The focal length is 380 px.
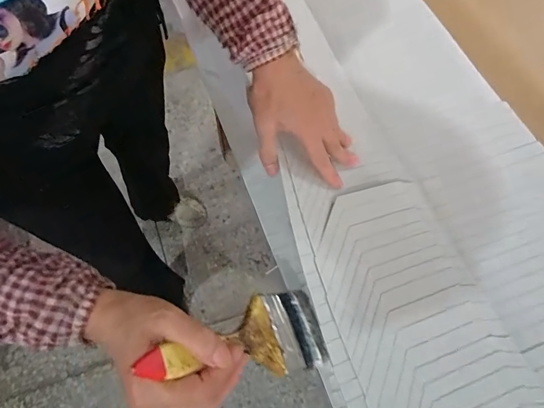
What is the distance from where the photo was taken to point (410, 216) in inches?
17.44

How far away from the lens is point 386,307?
0.39 m

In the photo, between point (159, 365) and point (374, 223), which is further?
point (374, 223)

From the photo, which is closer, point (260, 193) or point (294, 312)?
point (294, 312)

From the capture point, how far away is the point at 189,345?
0.26m

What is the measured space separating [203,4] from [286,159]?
168 millimetres

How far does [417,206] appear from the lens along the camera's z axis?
452 millimetres

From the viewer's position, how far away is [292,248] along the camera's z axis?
433 mm

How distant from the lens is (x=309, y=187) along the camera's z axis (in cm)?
41.6

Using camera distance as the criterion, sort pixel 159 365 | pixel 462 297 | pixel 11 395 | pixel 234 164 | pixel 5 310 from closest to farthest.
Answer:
1. pixel 159 365
2. pixel 5 310
3. pixel 462 297
4. pixel 11 395
5. pixel 234 164

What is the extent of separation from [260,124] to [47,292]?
0.796ft

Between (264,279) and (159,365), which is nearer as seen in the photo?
(159,365)

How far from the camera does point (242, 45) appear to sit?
357 mm

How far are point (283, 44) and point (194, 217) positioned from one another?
90.0cm

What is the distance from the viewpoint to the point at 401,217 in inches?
17.34

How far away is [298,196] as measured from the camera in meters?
0.40

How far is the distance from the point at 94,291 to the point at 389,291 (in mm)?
277

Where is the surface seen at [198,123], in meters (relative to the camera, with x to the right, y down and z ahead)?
(-0.277, -0.305, 1.419)

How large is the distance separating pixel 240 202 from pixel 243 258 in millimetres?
198

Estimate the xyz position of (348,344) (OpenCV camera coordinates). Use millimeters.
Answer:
(70, 130, 360)

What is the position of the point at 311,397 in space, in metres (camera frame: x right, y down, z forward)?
(0.104, 0.513, 1.025)

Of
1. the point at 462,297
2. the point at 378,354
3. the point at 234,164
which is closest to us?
the point at 378,354

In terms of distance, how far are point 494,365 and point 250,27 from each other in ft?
1.29
